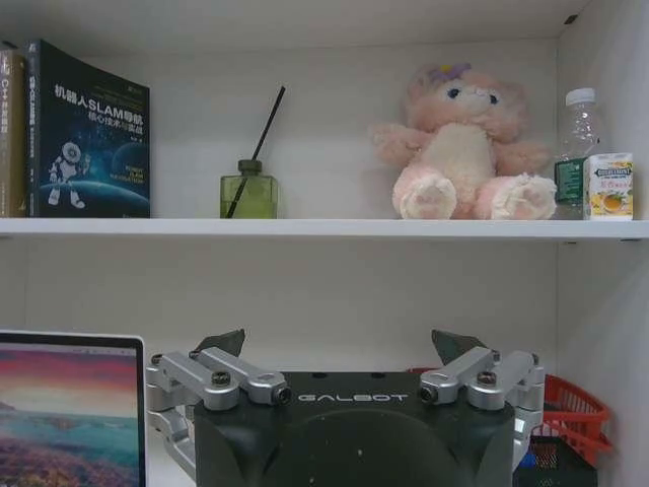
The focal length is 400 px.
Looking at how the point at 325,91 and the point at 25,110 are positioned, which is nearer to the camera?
the point at 25,110

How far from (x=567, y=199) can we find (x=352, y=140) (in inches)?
13.47

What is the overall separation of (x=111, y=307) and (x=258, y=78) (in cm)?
50.0

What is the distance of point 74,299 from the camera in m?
0.74

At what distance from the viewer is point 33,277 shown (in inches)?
29.60

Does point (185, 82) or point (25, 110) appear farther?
point (185, 82)

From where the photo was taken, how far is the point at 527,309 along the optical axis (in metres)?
0.66

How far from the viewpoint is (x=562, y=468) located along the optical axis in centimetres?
40.9

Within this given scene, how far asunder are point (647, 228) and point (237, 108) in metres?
0.62

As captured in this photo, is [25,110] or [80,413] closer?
[80,413]

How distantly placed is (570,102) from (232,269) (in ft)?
1.87

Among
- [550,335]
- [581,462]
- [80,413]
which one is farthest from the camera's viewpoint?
[550,335]

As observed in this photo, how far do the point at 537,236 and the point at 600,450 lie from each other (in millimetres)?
323

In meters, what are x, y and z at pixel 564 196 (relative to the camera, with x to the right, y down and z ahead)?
(0.320, -0.067, 0.515)

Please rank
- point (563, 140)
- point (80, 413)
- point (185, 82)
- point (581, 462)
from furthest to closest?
point (185, 82) → point (563, 140) → point (80, 413) → point (581, 462)

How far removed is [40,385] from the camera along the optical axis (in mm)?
430

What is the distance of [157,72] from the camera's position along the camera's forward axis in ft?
2.37

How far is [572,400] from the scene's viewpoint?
1.891 feet

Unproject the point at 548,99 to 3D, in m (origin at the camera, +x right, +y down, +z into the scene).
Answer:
(0.379, -0.244, 0.652)

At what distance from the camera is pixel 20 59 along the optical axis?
542 millimetres

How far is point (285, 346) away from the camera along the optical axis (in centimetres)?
69.6

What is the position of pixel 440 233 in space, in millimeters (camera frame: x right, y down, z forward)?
(133, -15, 438)

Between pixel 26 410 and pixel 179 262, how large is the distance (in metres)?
0.33
